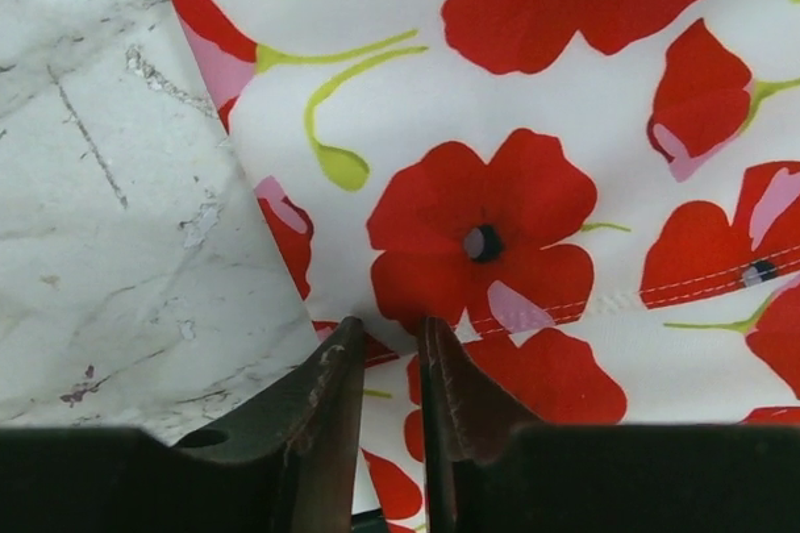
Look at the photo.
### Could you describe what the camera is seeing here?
A white fabric printed with red flowers, pink accents and yellow-green stems lies over a pale, marble-patterned surface. A line of stitching runs across the fabric. Two dark gripper fingers reach in from the bottom of the view, close to the cloth.

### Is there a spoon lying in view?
No, there is no spoon in view.

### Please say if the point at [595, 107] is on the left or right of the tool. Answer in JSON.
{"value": "right"}

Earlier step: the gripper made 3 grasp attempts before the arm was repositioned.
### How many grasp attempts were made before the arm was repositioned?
3 grasp attempts.

